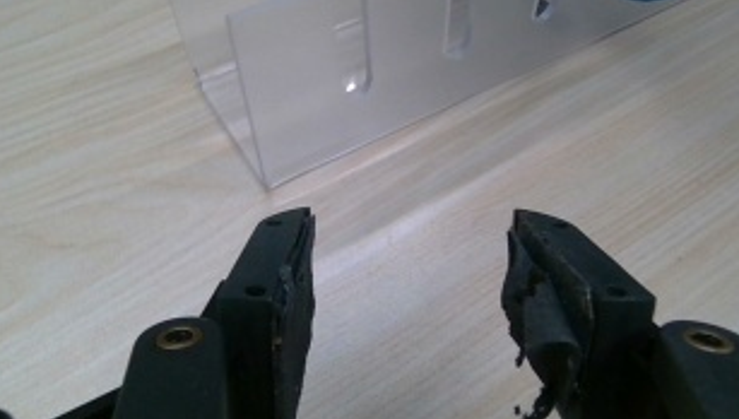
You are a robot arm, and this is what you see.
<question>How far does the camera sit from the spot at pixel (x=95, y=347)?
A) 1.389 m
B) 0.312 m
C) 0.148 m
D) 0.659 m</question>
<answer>C</answer>
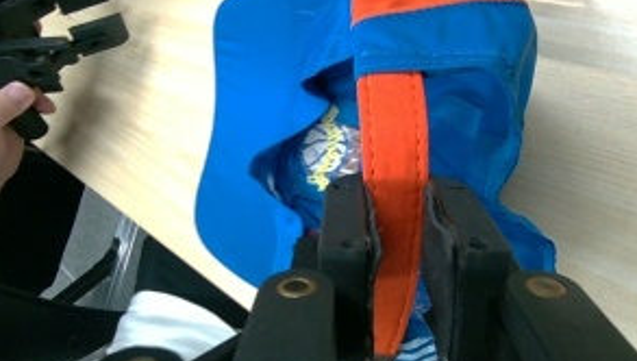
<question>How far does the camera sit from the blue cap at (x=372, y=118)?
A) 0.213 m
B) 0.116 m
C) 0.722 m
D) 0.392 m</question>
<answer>B</answer>
